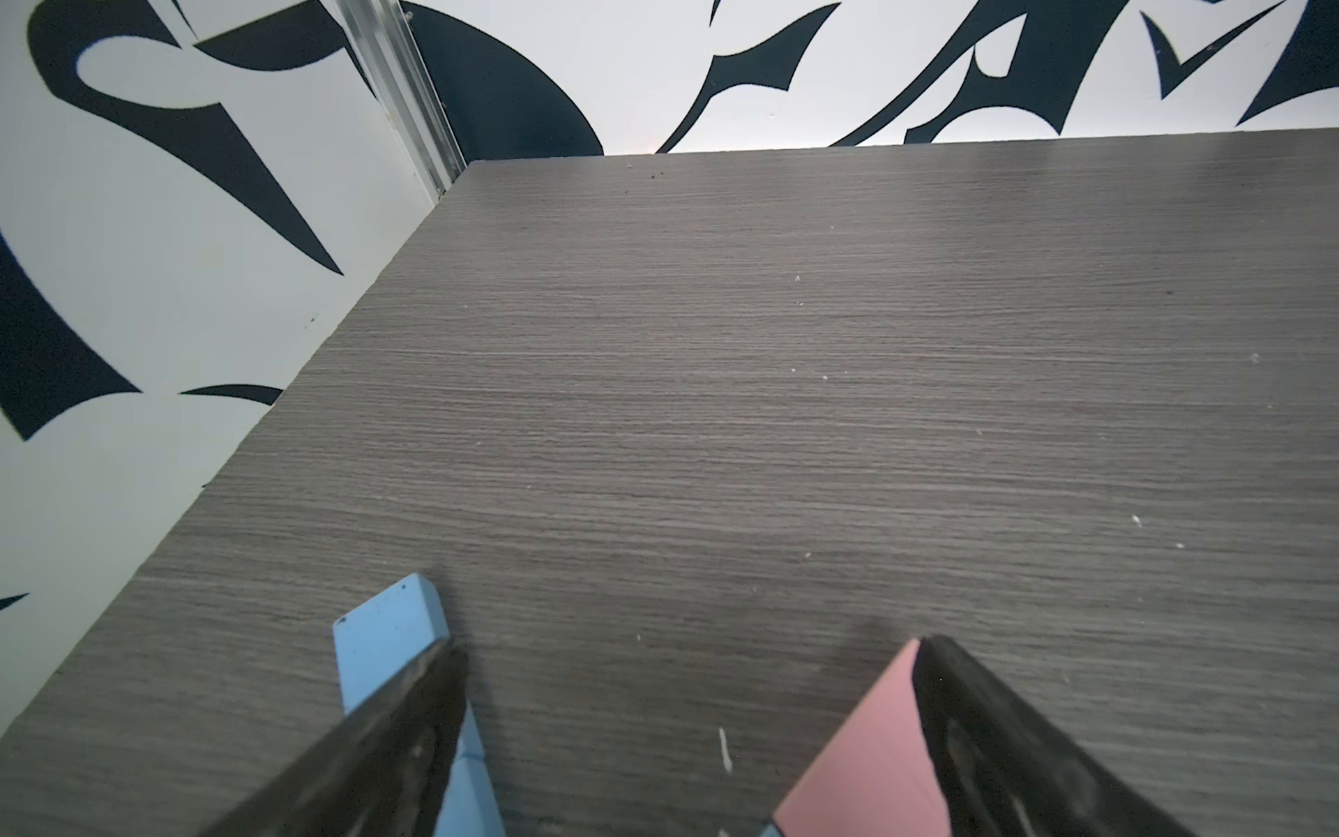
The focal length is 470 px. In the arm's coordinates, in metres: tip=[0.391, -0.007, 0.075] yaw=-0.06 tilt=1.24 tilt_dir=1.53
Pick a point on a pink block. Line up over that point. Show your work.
Pink block: at (870, 747)
Where the gripper would land: (696, 734)
Error right in the image ≈ 0.048 m
Error up in the image ≈ -0.004 m
Image right, in the arm's axes = (cos(yaw), sin(yaw)) = (cos(-0.06), sin(-0.06)) = (0.998, -0.060)
Image up, in the arm's axes = (-sin(yaw), cos(yaw)) = (0.060, 0.998)
Move = error right * image right + error up * image up = 0.048 * (0.998, -0.060) + (-0.004) * (0.060, 0.998) = (0.048, -0.007) m
Target = tip + move = (0.391, -0.007) + (0.048, -0.007) = (0.439, -0.014) m
Distance to move = sqrt(0.048^2 + (-0.007)^2) = 0.049 m
Lined up before moving (within 0.02 m)? 0.049 >= 0.02, so no
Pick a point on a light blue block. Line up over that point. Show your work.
Light blue block: at (388, 637)
Where the gripper would land: (696, 734)
Error right in the image ≈ -0.097 m
Error up in the image ≈ 0.023 m
Image right, in the arm's axes = (cos(yaw), sin(yaw)) = (cos(-0.06), sin(-0.06)) = (0.998, -0.060)
Image up, in the arm's axes = (-sin(yaw), cos(yaw)) = (0.060, 0.998)
Move = error right * image right + error up * image up = -0.097 * (0.998, -0.060) + 0.023 * (0.060, 0.998) = (-0.095, 0.029) m
Target = tip + move = (0.391, -0.007) + (-0.095, 0.029) = (0.296, 0.022) m
Distance to move = sqrt((-0.095)^2 + 0.029^2) = 0.099 m
Lined up before moving (within 0.02 m)? 0.099 >= 0.02, so no
